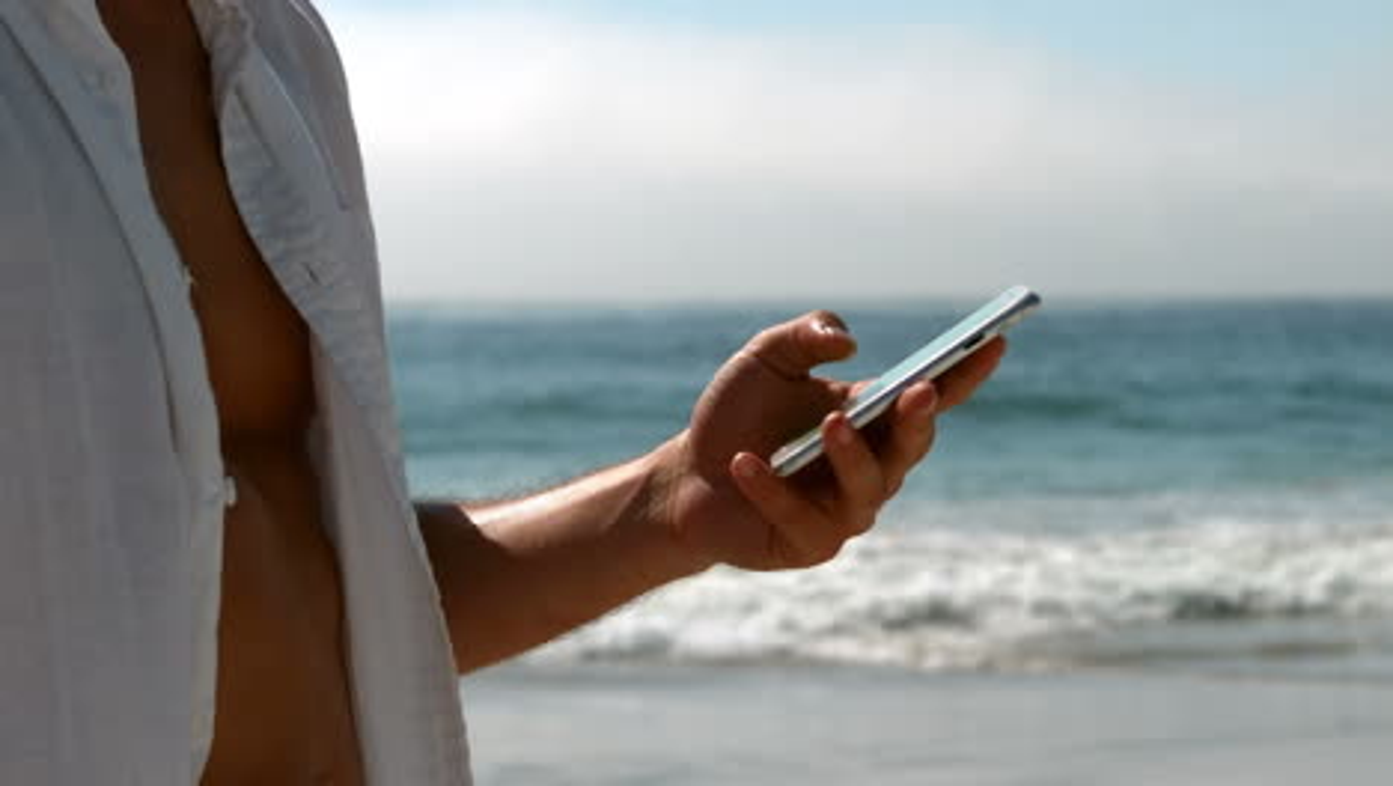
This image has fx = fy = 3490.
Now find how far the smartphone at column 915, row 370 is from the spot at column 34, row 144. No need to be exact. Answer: 0.4 m
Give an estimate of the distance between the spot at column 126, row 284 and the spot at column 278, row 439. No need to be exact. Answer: 0.2 m
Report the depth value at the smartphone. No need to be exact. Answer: 1.6 m
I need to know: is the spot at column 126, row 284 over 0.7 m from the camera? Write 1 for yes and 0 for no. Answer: 1
